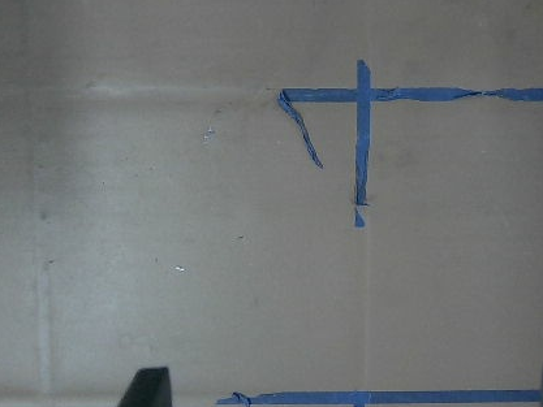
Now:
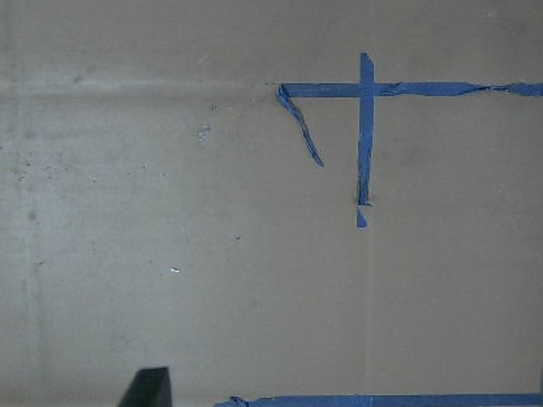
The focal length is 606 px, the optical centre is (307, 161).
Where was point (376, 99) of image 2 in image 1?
[373, 104]
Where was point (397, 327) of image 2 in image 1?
[395, 324]
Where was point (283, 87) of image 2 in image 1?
[284, 92]
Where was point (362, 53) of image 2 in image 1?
[359, 60]
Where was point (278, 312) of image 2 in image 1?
[279, 310]
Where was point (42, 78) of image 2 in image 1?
[55, 84]
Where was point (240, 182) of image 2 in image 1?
[243, 183]
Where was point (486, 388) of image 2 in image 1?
[481, 384]
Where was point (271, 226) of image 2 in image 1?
[272, 226]
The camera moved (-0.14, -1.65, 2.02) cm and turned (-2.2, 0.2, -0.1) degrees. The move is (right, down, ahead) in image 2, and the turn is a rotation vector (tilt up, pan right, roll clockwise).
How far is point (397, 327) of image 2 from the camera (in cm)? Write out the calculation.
Same point in image 1: (395, 324)
Lens distortion: small
Corrected for the turn = (395, 324) rotated by (2.2, -0.2, 0.1) degrees = (392, 299)
Shift in y = 299 − 327 = -28 px
Pixels from centre = 299 − 161 = 138 px
Depth = (focal length × move down − pixels from centre × move ahead) / shift = (606 × (-1.65) − 138 × 2.02) / (-28) = (-999.9 − 278.76) / (-28) = -1278.66 / (-28) = 45.7 cm
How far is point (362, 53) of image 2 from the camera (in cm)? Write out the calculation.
Same point in image 1: (359, 60)
Lens distortion: small
Corrected for the turn = (359, 60) rotated by (2.2, -0.2, 0.1) degrees = (357, 36)
Shift in y = 36 − 53 = -17 px
Pixels from centre = 36 − 161 = -125 px
Depth = (focal length × move down − pixels from centre × move ahead) / shift = (606 × (-1.65) − (-125) × 2.02) / (-17) = (-999.9 − (-252.5)) / (-17) = -747.4 / (-17) = 44.0 cm
